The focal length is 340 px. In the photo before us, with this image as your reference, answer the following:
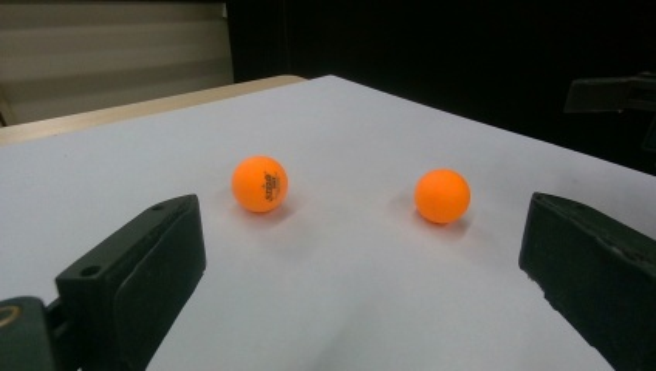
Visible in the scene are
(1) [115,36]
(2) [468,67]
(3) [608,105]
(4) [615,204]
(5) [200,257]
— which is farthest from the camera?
(1) [115,36]

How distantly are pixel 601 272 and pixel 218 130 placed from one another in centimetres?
34.6

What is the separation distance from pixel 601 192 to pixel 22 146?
532 mm

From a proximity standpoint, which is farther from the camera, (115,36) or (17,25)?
(115,36)

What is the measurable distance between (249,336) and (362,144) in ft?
0.784

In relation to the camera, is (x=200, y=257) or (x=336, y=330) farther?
(x=336, y=330)

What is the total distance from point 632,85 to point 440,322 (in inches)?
8.66

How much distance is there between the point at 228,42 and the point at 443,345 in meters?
1.737

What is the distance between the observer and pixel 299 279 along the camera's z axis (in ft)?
0.656

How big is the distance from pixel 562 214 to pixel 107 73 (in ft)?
5.244

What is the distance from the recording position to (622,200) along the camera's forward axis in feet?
1.017

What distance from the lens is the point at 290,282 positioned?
7.79 inches

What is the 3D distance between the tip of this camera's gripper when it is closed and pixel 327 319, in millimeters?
92

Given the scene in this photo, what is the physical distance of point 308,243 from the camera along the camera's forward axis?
0.226 meters

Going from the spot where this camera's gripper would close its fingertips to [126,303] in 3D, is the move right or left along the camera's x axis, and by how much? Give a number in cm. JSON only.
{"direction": "left", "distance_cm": 4.5}

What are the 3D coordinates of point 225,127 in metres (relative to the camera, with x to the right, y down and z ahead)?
(-0.112, -0.063, 0.364)

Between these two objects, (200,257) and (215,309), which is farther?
(215,309)

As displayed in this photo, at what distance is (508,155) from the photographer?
0.368m

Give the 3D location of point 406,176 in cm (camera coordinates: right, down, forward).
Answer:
(7.2, -0.8, 31.2)

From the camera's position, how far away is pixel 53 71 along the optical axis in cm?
118.5

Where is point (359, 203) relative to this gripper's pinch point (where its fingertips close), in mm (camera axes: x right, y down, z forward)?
(16, 7, 157)

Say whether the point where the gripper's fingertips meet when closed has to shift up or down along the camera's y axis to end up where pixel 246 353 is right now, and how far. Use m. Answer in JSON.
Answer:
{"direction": "down", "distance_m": 0.073}

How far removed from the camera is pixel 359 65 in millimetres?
1076

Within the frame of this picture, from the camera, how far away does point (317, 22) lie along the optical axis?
3.784 ft

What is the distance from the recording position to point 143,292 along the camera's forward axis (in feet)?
0.208

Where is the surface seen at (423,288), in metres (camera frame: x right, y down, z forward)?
(0.057, 0.062, 0.203)

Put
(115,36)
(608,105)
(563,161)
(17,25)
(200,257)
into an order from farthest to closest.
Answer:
1. (115,36)
2. (17,25)
3. (563,161)
4. (608,105)
5. (200,257)
